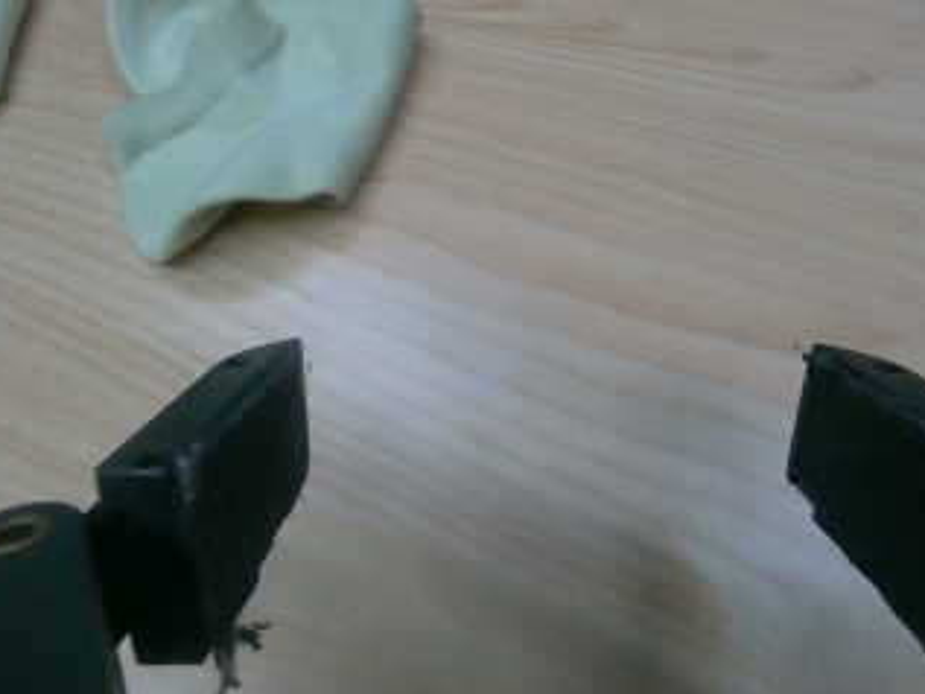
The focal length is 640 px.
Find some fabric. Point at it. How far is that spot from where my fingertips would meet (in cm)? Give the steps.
Where the fingertips would meet: at (536, 386), depth ≈ 11.2 cm
Fabric: at (266, 80), depth ≈ 19.7 cm
Forward = object depth − fingertip depth = 19.7 − 11.2 = 8.5 cm
Right of the fingertips ≈ -7.7 cm
Down from the fingertips ≈ -9.1 cm
Total distance = √(forward² + right² + down²) = √(8.5² + (-7.7)² + (-9.1)²) = 14.6 cm
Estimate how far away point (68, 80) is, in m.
0.21
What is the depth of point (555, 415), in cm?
14.1
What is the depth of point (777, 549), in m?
0.12
